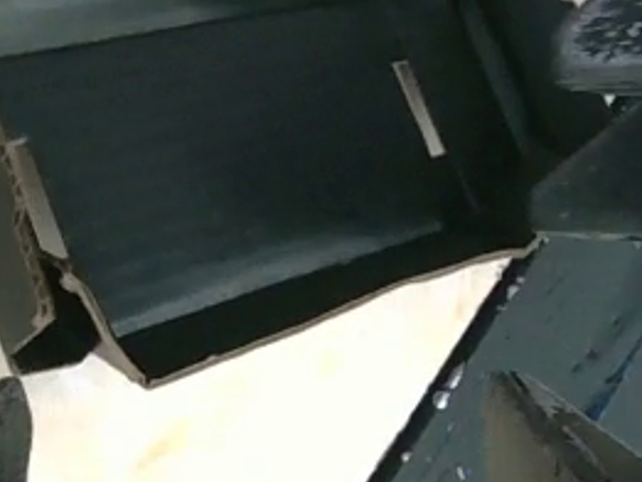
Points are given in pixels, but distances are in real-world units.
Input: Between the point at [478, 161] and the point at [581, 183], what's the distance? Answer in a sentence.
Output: The segment joining the point at [478, 161] and the point at [581, 183] has a length of 3.1 cm.
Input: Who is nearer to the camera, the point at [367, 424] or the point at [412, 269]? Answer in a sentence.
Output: Of the point at [412, 269] and the point at [367, 424], the one nearer the lens is the point at [412, 269].
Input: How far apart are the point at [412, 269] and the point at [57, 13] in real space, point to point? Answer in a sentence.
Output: The point at [412, 269] and the point at [57, 13] sit about 11.0 cm from each other.
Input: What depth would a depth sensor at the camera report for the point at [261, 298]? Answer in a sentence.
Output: The z-distance from the camera to the point at [261, 298] is 25.8 cm.
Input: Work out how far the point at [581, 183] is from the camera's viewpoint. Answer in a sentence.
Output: By my estimate, the point at [581, 183] is 29.4 cm from the camera.
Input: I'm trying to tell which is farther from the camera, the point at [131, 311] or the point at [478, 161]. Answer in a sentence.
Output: In terms of distance to the camera, between the point at [131, 311] and the point at [478, 161] the larger belongs to the point at [478, 161].
